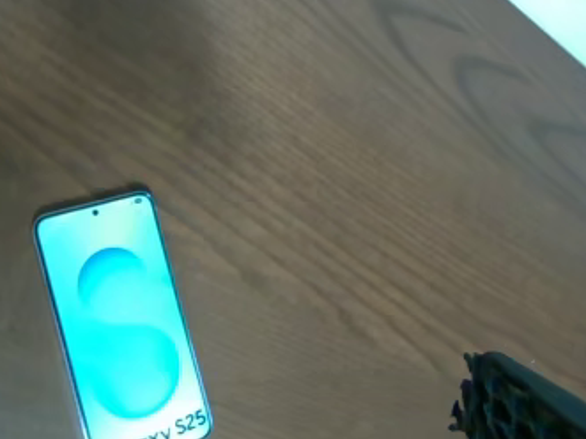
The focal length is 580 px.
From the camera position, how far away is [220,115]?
1.206ft

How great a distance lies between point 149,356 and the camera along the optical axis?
1.038 feet

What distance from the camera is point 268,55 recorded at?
15.52 inches

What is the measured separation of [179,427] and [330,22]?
0.299 metres

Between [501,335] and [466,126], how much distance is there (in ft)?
0.567

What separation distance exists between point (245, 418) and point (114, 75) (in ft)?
0.728

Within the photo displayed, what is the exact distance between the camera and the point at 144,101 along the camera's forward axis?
33.7cm

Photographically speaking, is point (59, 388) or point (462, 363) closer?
point (59, 388)

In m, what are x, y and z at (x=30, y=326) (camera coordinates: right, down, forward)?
(-0.137, 0.057, 0.288)

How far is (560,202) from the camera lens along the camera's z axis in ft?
1.862

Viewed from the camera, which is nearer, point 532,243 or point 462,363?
point 462,363

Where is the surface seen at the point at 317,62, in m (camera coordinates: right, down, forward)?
(0.017, -0.114, 0.420)

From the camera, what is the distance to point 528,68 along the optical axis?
0.565 meters

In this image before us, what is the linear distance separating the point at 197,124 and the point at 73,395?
17.4 centimetres

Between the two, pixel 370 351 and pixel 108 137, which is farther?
pixel 370 351

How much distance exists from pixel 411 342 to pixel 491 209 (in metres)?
0.144

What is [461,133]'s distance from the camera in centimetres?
50.0

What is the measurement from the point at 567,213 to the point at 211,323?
1.243ft

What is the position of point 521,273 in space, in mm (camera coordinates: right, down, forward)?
(190, 45, 524)

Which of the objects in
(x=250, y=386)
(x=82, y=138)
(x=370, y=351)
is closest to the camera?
(x=82, y=138)

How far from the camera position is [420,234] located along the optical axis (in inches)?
18.10

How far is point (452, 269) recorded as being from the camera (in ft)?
1.556

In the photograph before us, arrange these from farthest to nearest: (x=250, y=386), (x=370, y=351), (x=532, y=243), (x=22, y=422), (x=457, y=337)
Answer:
(x=532, y=243) → (x=457, y=337) → (x=370, y=351) → (x=250, y=386) → (x=22, y=422)
